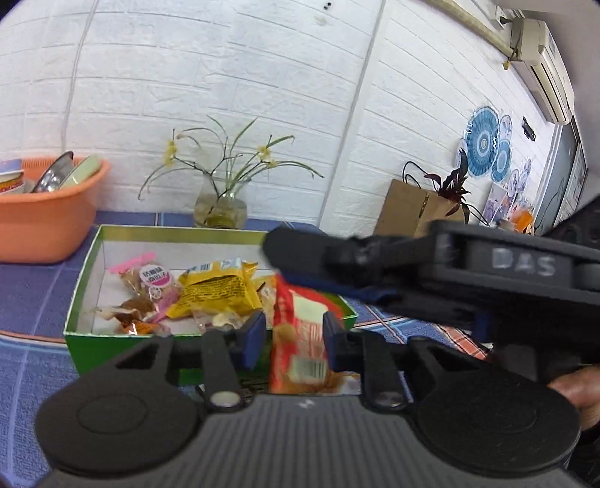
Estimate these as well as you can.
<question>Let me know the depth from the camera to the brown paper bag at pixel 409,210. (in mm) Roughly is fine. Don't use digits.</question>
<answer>seven hundred fifty-eight millimetres</answer>
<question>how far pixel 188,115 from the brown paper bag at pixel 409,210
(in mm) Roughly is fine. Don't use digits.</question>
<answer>six hundred nineteen millimetres</answer>
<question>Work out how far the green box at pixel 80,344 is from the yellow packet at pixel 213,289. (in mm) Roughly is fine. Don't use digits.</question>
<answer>one hundred sixty-four millimetres</answer>
